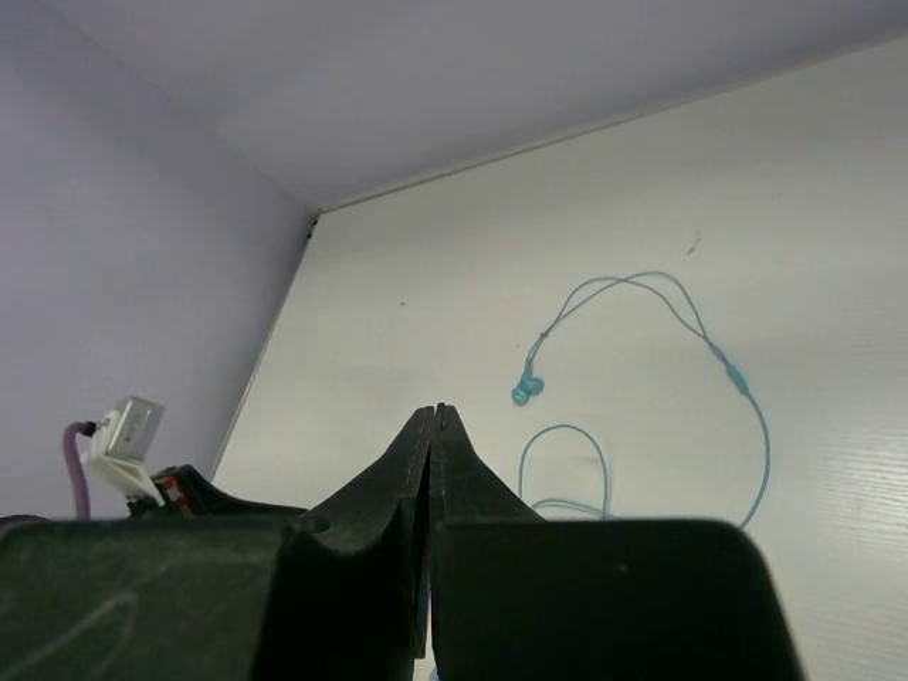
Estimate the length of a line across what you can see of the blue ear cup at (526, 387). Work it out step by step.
Physical size: about 3.3 cm
Opposite edges: (513, 401), (537, 377)
Size in the image = sqrt((537 - 513)^2 + (401 - 377)^2) = 34 px
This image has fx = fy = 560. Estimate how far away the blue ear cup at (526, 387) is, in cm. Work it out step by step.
Distance from the camera = focal length * physical size / size in the image = 560 * 3.3 / 34 = 54.4 cm
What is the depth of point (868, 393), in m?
0.368
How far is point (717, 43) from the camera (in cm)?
53.9
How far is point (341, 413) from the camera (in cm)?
69.7
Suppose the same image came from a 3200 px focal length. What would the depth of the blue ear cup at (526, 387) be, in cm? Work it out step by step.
Distance from the camera = focal length * physical size / size in the image = 3200 * 3.3 / 34 = 310.6 cm
